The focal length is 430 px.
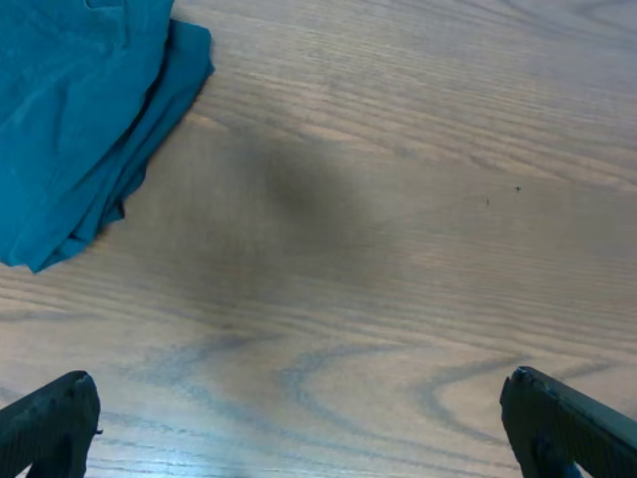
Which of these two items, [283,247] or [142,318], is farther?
[283,247]

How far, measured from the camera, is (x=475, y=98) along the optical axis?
1.520 feet

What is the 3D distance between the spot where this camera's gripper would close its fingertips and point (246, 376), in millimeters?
253

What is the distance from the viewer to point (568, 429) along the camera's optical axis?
7.5cm

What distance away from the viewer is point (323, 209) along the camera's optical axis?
389mm

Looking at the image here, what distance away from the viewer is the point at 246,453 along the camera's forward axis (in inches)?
12.36

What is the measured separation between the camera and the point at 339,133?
41.9 centimetres

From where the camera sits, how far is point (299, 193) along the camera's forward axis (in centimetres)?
39.1

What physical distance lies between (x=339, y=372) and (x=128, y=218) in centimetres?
21.5

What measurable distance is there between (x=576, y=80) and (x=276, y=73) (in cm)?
34.3

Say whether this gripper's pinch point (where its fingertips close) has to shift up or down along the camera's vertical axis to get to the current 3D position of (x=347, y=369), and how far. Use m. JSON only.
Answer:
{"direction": "down", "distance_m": 0.071}

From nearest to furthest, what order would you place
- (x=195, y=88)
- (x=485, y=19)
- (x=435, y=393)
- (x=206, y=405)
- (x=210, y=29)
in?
(x=206, y=405)
(x=435, y=393)
(x=195, y=88)
(x=210, y=29)
(x=485, y=19)

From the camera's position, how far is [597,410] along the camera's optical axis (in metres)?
0.07

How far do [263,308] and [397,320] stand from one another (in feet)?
0.37

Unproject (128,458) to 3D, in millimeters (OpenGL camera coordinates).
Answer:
(-135, -156, -299)

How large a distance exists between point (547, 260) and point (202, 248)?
318 mm

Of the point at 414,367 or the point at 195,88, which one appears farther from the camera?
the point at 195,88

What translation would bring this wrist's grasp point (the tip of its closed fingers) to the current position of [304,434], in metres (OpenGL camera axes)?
(-0.006, -0.114, -0.230)

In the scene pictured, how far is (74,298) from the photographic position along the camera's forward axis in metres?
0.33

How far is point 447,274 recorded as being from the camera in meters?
0.39

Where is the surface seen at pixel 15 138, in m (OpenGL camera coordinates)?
(-0.227, 0.075, -0.311)

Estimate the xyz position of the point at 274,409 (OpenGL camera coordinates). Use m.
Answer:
(-0.034, -0.130, -0.327)

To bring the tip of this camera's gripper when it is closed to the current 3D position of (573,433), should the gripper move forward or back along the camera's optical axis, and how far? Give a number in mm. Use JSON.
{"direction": "back", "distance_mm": 22}

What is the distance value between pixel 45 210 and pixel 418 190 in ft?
1.02

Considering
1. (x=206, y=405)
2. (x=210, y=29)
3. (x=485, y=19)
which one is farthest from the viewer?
(x=485, y=19)

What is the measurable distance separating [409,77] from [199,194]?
252 mm
